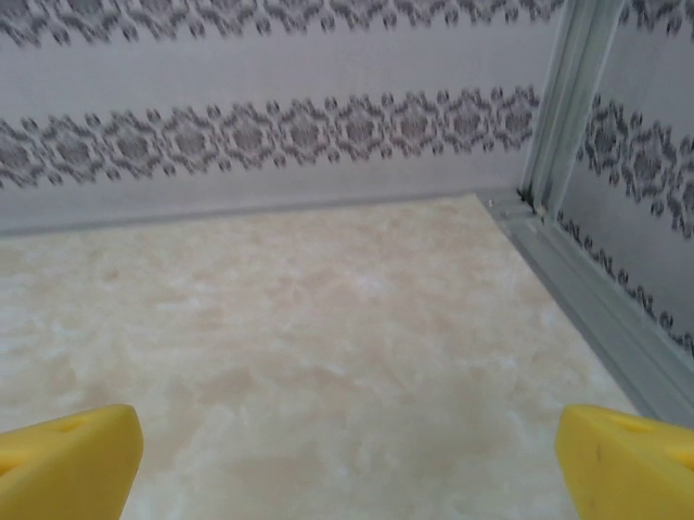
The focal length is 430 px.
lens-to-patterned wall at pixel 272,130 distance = 0.434m
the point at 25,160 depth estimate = 0.423m
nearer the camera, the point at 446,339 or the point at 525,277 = the point at 446,339
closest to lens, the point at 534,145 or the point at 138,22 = the point at 138,22
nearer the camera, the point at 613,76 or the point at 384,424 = the point at 384,424
